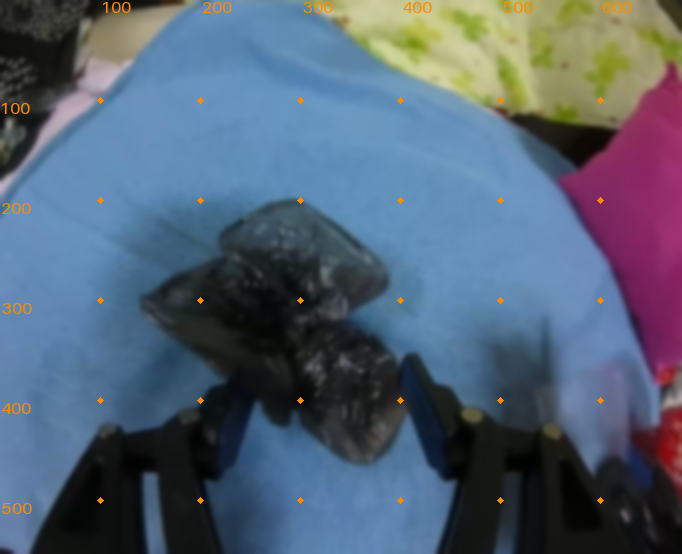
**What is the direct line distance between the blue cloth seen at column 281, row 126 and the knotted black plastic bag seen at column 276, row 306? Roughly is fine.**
Around 20cm.

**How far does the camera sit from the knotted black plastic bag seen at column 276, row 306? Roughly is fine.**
I'd estimate 11cm.

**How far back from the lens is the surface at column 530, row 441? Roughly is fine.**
6cm, roughly.

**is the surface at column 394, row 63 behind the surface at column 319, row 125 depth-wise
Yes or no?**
yes

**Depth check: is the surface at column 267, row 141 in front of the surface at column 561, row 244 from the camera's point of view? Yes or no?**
yes

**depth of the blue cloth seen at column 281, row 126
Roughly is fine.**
24cm.

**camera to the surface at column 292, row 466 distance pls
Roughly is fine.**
Roughly 12cm from the viewpoint.

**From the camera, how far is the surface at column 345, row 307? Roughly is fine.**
The surface at column 345, row 307 sits about 12cm away.

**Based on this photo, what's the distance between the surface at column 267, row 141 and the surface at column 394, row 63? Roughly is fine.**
About 43cm apart.

